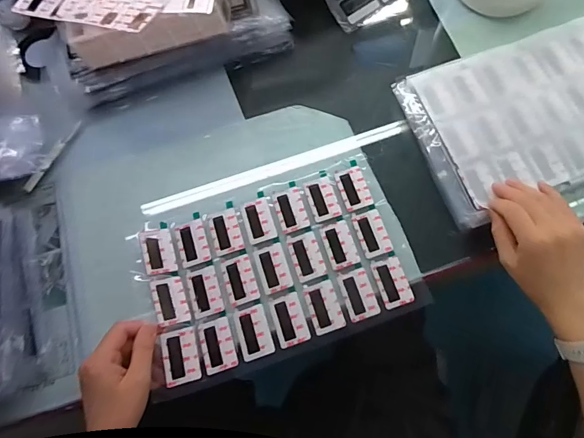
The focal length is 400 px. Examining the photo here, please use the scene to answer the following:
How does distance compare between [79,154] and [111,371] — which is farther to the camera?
[79,154]

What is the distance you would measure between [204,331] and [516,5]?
1.971 feet

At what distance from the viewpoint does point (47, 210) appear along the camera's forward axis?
0.524 metres

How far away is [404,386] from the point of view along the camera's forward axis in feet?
2.051

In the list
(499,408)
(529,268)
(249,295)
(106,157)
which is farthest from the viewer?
(499,408)

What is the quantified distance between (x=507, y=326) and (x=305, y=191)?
55.6cm

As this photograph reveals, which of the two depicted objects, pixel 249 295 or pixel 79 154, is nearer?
pixel 249 295

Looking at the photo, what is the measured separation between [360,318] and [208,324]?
0.557 feet

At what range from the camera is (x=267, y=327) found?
0.446m

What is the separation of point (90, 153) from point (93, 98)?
0.072 meters

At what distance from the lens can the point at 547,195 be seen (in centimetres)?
39.6

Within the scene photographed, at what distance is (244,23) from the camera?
0.524 m

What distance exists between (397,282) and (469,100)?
0.240m

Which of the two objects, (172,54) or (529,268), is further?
(172,54)

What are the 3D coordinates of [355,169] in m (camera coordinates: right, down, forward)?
(0.081, -0.062, 0.490)

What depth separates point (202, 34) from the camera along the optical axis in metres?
0.507

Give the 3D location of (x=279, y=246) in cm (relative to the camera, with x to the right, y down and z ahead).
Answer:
(-1.3, 3.3, 47.2)

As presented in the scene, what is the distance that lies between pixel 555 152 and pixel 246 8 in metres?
0.431

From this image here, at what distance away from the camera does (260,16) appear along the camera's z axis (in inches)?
20.71

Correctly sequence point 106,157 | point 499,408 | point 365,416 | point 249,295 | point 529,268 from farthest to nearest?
1. point 499,408
2. point 365,416
3. point 106,157
4. point 249,295
5. point 529,268

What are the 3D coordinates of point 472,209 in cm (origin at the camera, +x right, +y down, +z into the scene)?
(20.6, -1.0, 43.5)

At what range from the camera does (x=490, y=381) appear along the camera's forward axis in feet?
2.504

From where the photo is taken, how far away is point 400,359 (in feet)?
2.077
